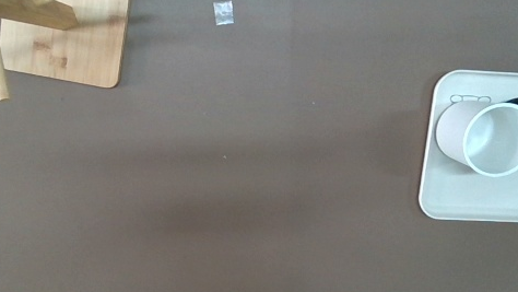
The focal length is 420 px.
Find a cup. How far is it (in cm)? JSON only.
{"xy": [486, 136], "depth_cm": 61.4}
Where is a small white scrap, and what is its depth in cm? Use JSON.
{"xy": [222, 9], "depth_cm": 56.9}
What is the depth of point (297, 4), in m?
0.570
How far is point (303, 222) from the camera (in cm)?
63.2
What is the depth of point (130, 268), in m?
0.639
